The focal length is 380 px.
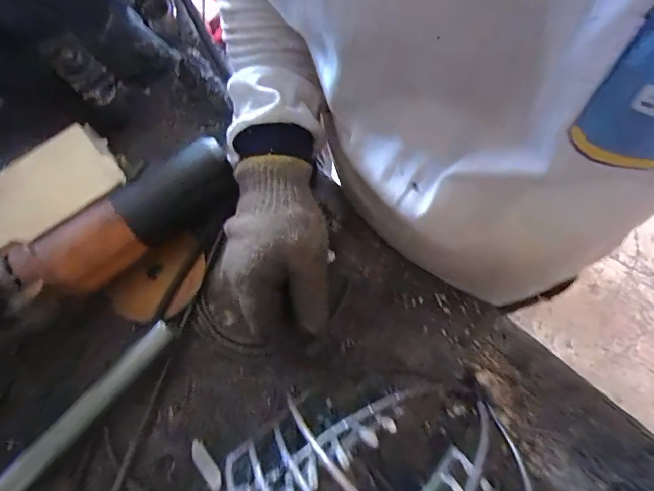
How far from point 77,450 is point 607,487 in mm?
435

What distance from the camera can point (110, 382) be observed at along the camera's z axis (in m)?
0.31

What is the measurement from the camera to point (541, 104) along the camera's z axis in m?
0.18

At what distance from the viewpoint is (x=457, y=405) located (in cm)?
33.7

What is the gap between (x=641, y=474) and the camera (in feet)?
1.04

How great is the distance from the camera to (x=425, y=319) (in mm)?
356

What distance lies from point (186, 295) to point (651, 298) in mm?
1520

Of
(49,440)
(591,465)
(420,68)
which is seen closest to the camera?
(420,68)

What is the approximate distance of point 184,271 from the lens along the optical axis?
35.8 cm

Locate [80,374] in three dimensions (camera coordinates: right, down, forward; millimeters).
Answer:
(-227, 118, 345)

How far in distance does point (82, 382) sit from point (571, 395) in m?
0.44

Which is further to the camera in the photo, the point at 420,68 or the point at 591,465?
the point at 591,465

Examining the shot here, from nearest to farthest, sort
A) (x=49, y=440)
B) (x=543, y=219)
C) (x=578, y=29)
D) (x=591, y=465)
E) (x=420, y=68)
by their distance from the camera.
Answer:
(x=578, y=29), (x=420, y=68), (x=543, y=219), (x=49, y=440), (x=591, y=465)

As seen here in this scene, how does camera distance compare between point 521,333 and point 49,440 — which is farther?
point 521,333

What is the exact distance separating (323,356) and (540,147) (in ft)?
0.80

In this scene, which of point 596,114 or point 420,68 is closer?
point 596,114

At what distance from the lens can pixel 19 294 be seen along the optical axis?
280 millimetres

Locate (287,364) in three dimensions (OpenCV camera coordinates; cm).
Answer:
(-3.6, 10.7, 34.3)

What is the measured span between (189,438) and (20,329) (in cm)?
16.6

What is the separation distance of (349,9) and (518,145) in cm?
11.5

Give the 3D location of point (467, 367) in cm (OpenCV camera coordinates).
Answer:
(12.6, 10.9, 34.5)

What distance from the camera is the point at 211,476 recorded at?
1.043 ft

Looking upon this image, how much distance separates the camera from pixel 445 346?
35.0cm
